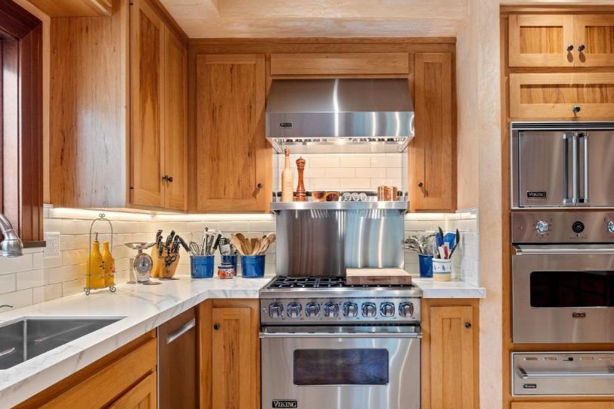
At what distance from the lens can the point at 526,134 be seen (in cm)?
234

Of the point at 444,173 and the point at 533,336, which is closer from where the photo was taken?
the point at 533,336

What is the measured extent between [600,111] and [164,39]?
2.42 m

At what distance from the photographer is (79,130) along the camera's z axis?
2.18 m

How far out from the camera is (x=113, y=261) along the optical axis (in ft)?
8.02

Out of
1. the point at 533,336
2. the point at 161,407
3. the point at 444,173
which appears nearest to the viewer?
the point at 161,407

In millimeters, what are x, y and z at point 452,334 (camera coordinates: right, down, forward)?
(797, 710, 2343)

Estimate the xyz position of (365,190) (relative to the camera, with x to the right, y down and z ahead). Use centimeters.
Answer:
(41, -10, 305)

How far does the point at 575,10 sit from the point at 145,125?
2.37 meters

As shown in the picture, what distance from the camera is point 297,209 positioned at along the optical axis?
2.89 metres

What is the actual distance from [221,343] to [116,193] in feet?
3.14

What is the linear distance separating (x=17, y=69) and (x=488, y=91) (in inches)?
88.1

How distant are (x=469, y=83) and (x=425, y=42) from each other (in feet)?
1.67

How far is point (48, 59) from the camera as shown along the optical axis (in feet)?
7.14

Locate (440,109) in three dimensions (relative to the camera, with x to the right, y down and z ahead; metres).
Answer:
(0.86, -0.61, 2.82)

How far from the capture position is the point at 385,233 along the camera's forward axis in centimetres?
300

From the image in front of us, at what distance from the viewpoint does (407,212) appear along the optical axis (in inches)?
112

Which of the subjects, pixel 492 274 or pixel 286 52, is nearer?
pixel 492 274

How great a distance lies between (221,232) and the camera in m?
3.15

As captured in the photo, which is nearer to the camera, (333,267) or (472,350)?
(472,350)

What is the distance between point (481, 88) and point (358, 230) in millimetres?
1183

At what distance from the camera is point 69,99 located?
2182mm

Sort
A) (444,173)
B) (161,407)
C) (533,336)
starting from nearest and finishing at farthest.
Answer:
(161,407)
(533,336)
(444,173)
